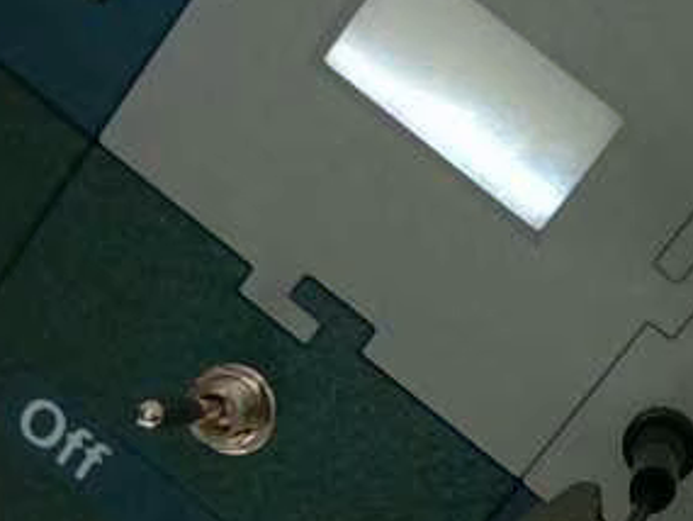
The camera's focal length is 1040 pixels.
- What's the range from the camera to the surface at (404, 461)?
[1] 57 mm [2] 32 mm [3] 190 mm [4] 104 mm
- 3
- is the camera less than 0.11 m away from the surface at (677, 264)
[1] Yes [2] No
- 2
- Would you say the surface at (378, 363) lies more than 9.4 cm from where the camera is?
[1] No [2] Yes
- 2
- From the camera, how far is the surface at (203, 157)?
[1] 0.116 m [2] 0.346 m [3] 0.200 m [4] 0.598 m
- 3
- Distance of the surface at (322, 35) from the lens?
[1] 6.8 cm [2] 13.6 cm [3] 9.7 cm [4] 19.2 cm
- 4
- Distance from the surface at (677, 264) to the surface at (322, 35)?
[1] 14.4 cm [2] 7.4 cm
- 2
